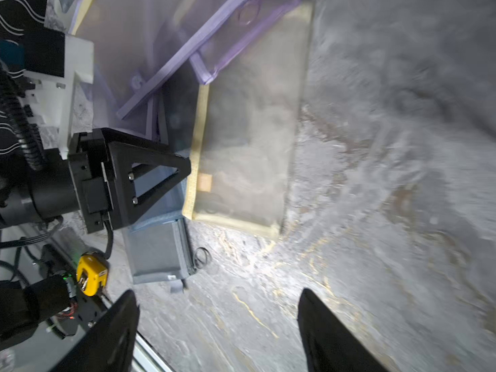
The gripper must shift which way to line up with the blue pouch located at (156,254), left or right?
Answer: Left
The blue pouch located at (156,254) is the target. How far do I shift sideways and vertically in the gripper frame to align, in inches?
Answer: 3.7 inches left, 5.8 inches down
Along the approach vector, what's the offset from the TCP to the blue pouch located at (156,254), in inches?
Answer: Approx. 7.0 inches
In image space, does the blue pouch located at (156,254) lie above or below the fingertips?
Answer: Above
